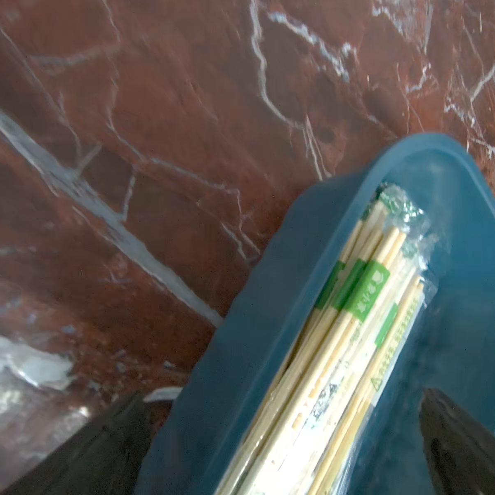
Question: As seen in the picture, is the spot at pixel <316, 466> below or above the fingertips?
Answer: below

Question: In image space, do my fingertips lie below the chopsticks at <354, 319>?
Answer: yes

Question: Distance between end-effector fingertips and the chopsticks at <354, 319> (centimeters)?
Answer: 5.2cm

